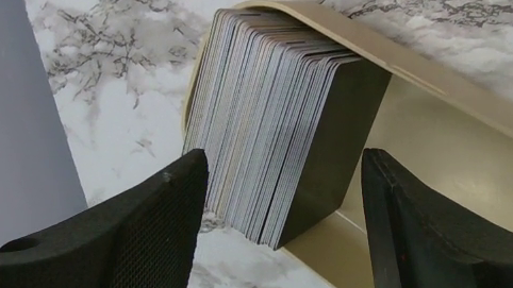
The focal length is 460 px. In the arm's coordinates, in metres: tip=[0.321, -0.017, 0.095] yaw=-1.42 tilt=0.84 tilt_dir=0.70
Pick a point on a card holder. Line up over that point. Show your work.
Card holder: pixel (503, 164)
Where the gripper would land: (330, 136)
Gap right in the image ≈ 0.058 m
Gap up in the image ≈ -0.016 m
Image right, in the arm's axes = (cos(yaw), sin(yaw)) = (cos(-1.42), sin(-1.42)) = (0.150, -0.989)
Image up, in the arm's axes = (-sin(yaw), cos(yaw)) = (0.989, 0.150)
Move = gap right × image right + gap up × image up = 0.058 × (0.150, -0.989) + (-0.016) × (0.989, 0.150) = (-0.007, -0.060) m
New position = tip + move = (0.321, -0.017) + (-0.007, -0.060) = (0.314, -0.077) m
Length of the move = √((-0.007)² + (-0.060)²) = 0.060 m
Lined up to begin with (within 0.02 m)? 0.060 ≥ 0.02, so no
